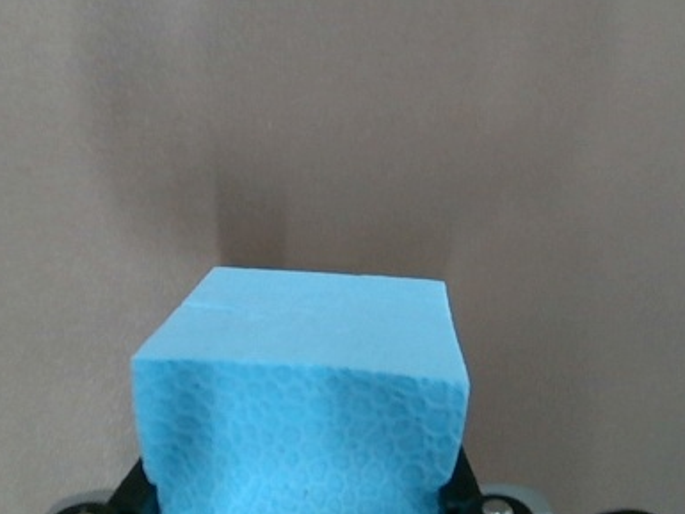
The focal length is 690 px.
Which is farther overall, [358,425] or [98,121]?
[98,121]

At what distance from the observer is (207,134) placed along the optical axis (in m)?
0.189

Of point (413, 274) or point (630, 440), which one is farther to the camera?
point (630, 440)

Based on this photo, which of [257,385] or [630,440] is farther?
[630,440]

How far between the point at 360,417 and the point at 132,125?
107mm

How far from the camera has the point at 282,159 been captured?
0.193 m

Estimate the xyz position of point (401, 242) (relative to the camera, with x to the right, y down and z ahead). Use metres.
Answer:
(0.017, -0.004, 0.204)

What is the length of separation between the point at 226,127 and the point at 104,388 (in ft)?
0.277

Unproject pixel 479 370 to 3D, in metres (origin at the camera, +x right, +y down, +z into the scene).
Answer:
(0.043, 0.035, 0.218)

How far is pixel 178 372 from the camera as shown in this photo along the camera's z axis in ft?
0.407

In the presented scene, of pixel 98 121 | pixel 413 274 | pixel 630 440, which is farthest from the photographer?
pixel 630 440

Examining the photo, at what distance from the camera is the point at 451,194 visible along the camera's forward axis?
7.95 inches

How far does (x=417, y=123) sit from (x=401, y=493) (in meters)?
0.105

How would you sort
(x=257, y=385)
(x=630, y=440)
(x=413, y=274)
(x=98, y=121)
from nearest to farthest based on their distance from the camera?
(x=257, y=385) < (x=98, y=121) < (x=413, y=274) < (x=630, y=440)

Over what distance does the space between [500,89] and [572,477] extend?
130 mm

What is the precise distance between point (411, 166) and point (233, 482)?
10.5 centimetres

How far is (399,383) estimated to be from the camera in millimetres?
123

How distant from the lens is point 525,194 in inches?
8.04

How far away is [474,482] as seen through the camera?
5.07 inches

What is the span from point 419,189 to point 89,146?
0.304 ft

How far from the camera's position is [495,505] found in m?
0.117

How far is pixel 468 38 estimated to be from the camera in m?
0.190

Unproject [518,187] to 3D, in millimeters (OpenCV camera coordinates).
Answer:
(52, -21, 203)
